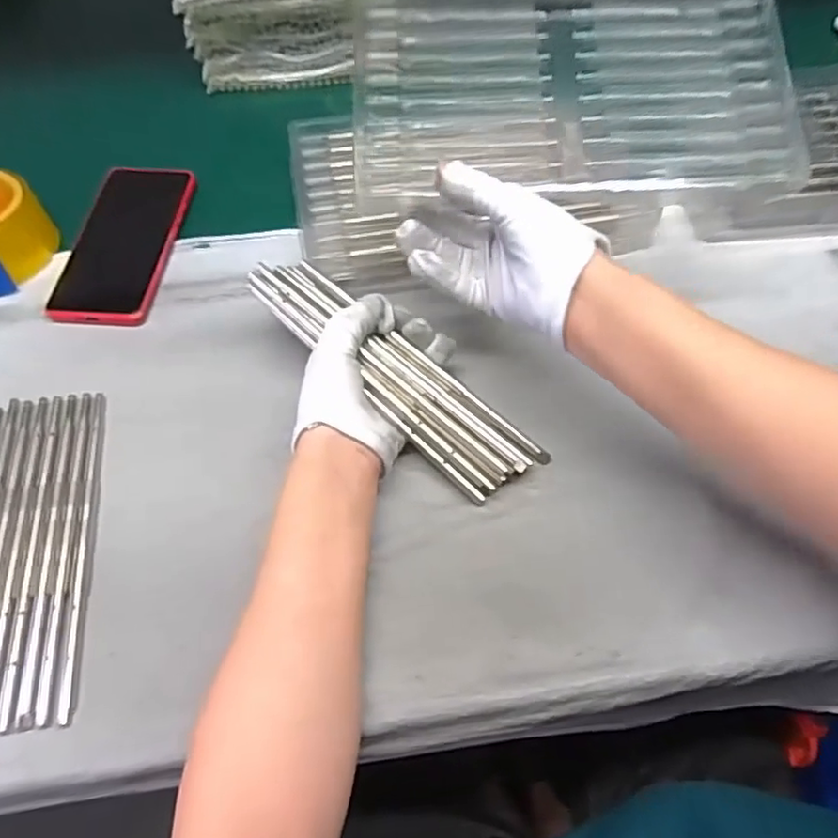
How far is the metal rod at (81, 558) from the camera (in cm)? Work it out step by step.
Edge pixels: (94, 394), (69, 725)
Physical size ≈ 21.5 cm
Size in the image = √((94 - 69)² + (725 - 394)²) = 332 px
Focal length ≈ 620 px
Distance = focal length · physical size / size in the image = 620 · 21.5 / 332 = 40.2 cm
